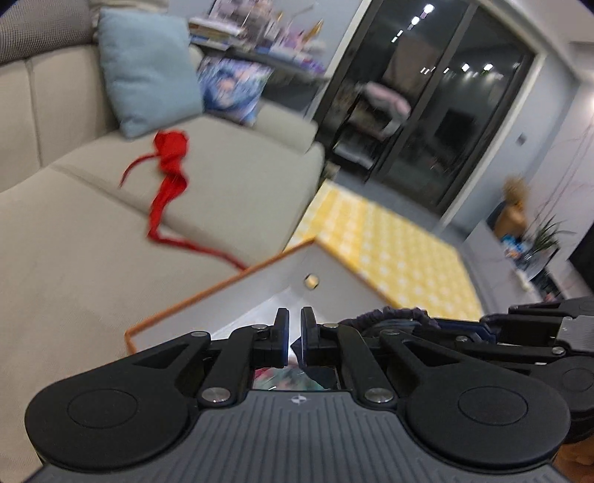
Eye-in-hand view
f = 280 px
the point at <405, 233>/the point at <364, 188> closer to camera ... the point at <405, 233>
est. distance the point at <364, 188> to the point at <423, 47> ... 1.53 m
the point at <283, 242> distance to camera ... 0.58 m
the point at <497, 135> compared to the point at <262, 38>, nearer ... the point at <262, 38>
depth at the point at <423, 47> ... 1.86 m
